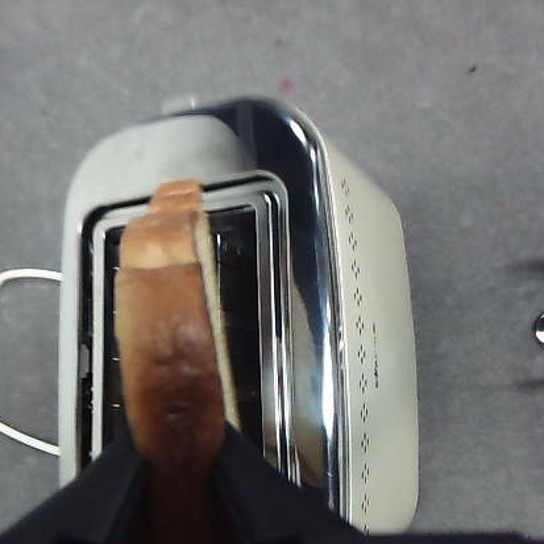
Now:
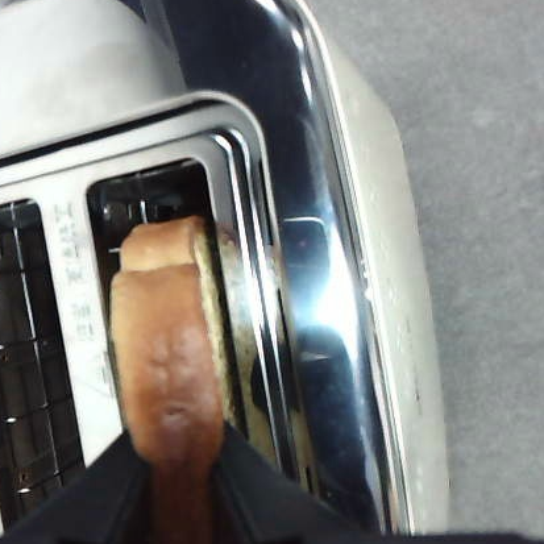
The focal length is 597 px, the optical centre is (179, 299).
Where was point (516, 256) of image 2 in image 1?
[484, 321]
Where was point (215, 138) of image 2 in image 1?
[263, 196]
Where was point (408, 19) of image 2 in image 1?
[419, 150]
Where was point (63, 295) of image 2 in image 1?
hidden
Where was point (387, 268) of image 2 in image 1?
[359, 286]
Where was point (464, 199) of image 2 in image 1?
[448, 277]
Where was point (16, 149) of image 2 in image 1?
[153, 193]
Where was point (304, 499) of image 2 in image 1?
on the gripper
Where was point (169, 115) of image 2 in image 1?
[239, 183]
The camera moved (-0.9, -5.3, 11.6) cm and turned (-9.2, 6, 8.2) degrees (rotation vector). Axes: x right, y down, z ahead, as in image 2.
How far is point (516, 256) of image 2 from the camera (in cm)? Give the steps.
Same point in image 1: (484, 321)
Lens distortion: small
Corrected for the turn = (484, 321) rotated by (9.2, -6, -8.2) degrees = (405, 188)
Shift in x = 405 - 516 = -111 px
Pixels from centre = 405 - 179 = 226 px
Depth = (focal length · move right - pixels from centre · move ahead) / shift = (597 · (-0.9) - 226 · 11.6) / (-111) = (-537.3 - 2621.6) / (-111) = -3158.9 / (-111) = 28.5 cm
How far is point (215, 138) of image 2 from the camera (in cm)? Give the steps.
Same point in image 1: (263, 196)
Lens distortion: small
Corrected for the turn = (263, 196) rotated by (9.2, -6, -8.2) degrees = (179, 88)
Shift in y = 88 - 138 = -50 px
Pixels from centre = 88 - 299 = -211 px
Depth = (focal length · move down - pixels from centre · move ahead) / shift = (597 · (-5.3) - (-211) · 11.6) / (-50) = (-3164.1 - (-2447.6)) / (-50) = -716.5 / (-50) = 14.3 cm
